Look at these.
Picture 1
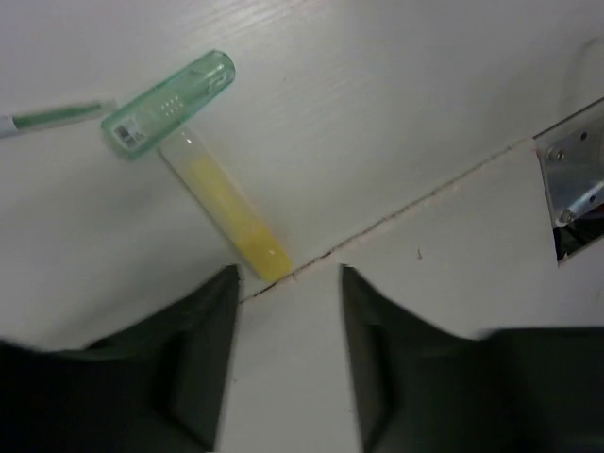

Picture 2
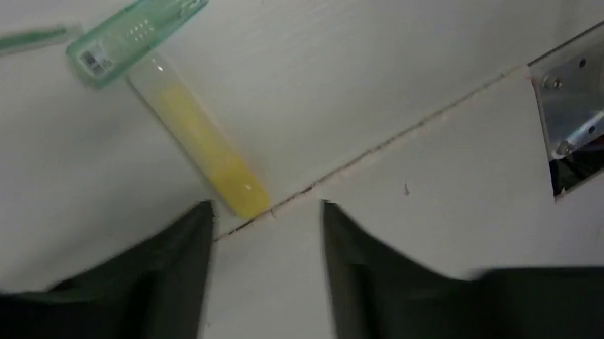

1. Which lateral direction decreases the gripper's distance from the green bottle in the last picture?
Left
